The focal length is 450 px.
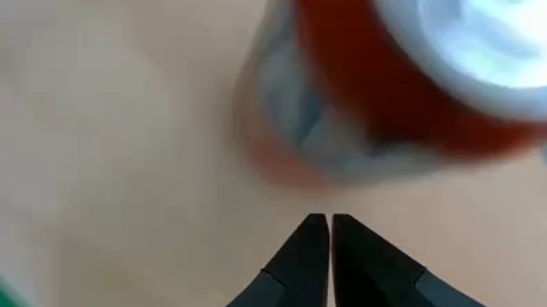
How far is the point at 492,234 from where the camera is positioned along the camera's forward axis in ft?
0.64

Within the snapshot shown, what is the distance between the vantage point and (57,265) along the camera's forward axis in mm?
160

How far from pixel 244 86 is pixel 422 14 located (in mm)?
109

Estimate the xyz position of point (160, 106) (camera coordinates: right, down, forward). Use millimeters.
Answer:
(-43, -18, 175)

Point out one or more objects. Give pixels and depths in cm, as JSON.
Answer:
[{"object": "light-wood board", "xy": [106, 150], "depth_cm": 16.9}]

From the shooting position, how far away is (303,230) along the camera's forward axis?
0.307 ft

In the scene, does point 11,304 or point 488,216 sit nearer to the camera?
point 11,304

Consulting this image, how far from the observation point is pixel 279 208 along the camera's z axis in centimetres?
17.8

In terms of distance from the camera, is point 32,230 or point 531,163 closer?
point 32,230

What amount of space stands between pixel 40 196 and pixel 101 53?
0.06 meters

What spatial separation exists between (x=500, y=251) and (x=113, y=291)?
16.1cm

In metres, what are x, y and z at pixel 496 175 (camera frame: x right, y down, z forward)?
(0.101, 0.010, 0.198)

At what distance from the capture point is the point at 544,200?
20.1 cm

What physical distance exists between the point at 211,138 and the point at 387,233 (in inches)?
3.24

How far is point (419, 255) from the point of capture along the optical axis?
0.19 m

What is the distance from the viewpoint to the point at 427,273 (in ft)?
0.24

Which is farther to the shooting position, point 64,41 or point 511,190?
point 511,190

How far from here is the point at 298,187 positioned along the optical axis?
180mm
